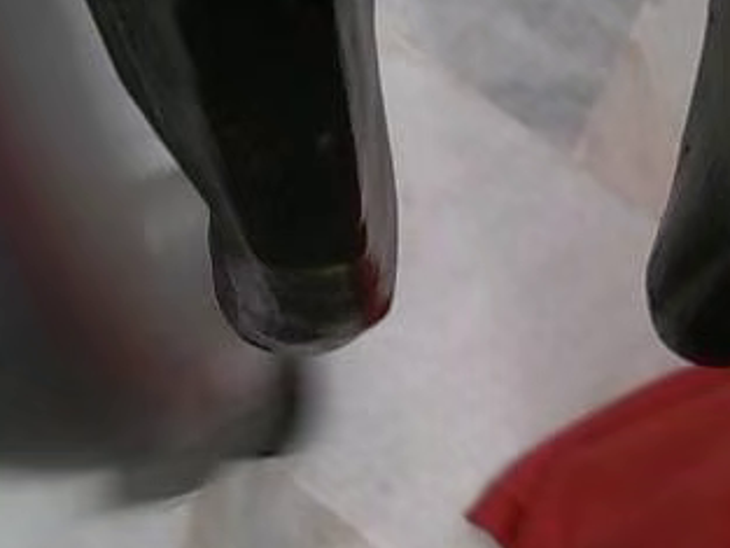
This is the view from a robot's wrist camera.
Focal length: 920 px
Query: what is distance of the spot at column 423, row 127 to the camera
(Unit: centimeters) Roughly is fine.
Result: around 64 cm
Query: Tell me how far into the scene the spot at column 469, row 441 sits, measured from the camera. (Unit: centimeters) Roughly is fine.
Result: around 60 cm
Query: What is the Euclidean distance between the spot at column 423, row 127 and the spot at column 437, row 178? (Unit: centimeters) Roughly is fine.
Result: around 4 cm
Query: Measure how far the spot at column 199, row 178 and the spot at column 586, row 350 are from each other. (Unit: centimeters) Roughly is fine.
Result: around 56 cm
Query: Tell me which of the spot at column 586, row 350 and the spot at column 199, row 178 is more distant from the lens.
Result: the spot at column 586, row 350
